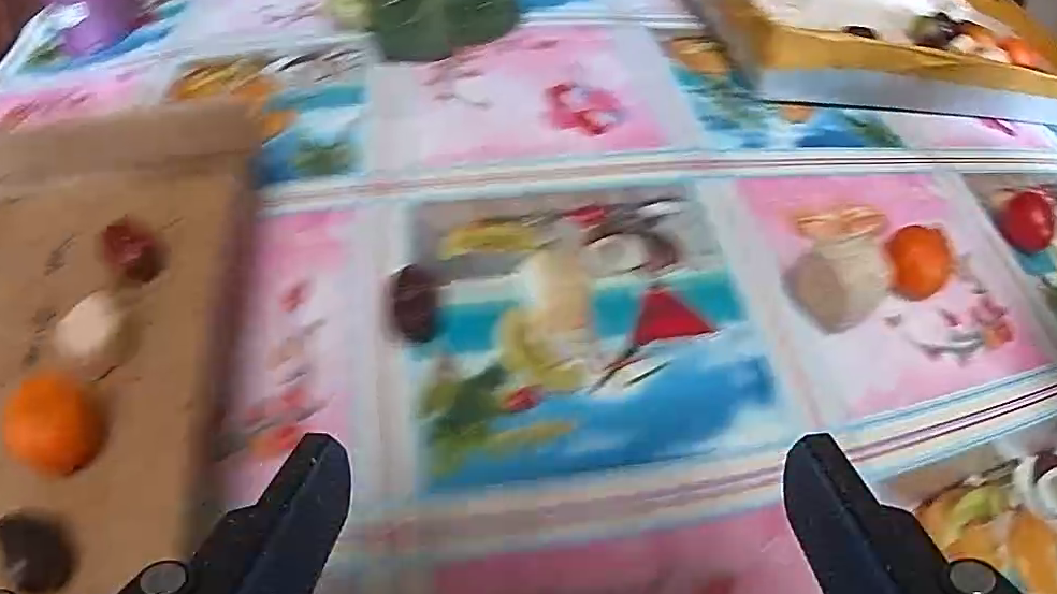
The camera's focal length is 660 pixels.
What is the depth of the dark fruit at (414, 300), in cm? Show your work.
Actual span ≈ 2.8 cm
Edges: (412, 344), (416, 263)
Span in pixels = √((416 − 412)² + (344 − 263)²) = 81 px
Depth = focal length × actual span / span in pixels = 660 × 2.8 / 81 = 22.8 cm
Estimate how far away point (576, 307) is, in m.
0.24
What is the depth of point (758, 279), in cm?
25.9
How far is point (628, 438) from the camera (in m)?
0.21
